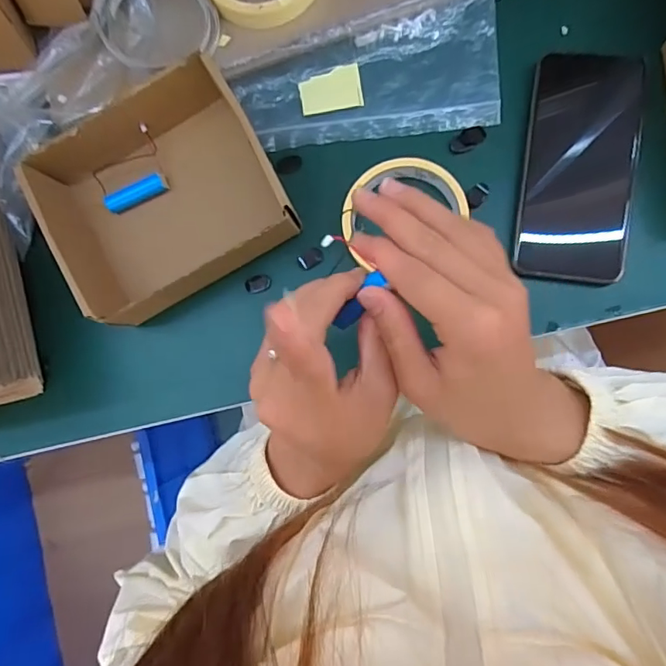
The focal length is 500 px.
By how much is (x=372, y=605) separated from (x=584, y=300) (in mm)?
282

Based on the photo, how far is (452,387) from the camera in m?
0.228

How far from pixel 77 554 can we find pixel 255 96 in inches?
47.64

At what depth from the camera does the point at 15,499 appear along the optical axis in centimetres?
104.7

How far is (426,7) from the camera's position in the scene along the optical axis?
389 mm

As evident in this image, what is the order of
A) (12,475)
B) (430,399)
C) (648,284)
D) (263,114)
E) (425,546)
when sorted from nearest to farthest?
(425,546), (430,399), (648,284), (263,114), (12,475)

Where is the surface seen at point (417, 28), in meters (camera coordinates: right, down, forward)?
(0.066, -0.240, 0.393)

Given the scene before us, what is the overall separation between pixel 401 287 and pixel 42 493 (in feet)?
3.962

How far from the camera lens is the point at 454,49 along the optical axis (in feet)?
1.279

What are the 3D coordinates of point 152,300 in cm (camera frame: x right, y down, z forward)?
(-12.9, -2.3, 35.8)

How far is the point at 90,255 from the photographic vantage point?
0.384 m

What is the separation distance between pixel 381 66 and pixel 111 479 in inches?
47.67

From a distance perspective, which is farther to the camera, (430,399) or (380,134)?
(380,134)

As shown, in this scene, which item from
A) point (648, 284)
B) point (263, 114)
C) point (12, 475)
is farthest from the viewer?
point (12, 475)

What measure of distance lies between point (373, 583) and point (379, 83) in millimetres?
361

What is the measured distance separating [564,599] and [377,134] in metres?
0.337

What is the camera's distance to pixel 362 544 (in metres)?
0.213

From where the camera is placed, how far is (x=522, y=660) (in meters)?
0.161

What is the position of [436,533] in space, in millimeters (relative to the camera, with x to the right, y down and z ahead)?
(45, 87, 216)

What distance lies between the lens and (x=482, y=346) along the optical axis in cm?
21.3

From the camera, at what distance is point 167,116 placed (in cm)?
39.4

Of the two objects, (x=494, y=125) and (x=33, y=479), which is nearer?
(x=494, y=125)
